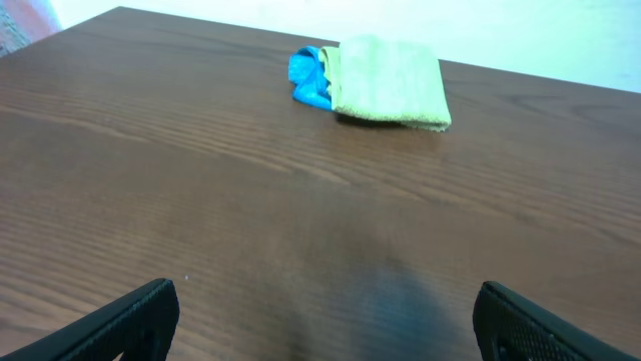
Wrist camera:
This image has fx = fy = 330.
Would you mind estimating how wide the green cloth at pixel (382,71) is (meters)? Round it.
0.14 m
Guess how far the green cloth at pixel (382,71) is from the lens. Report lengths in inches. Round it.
15 in
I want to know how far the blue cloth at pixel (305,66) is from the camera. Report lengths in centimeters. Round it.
43 cm
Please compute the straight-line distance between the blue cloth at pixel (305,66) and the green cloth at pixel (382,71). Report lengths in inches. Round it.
4 in
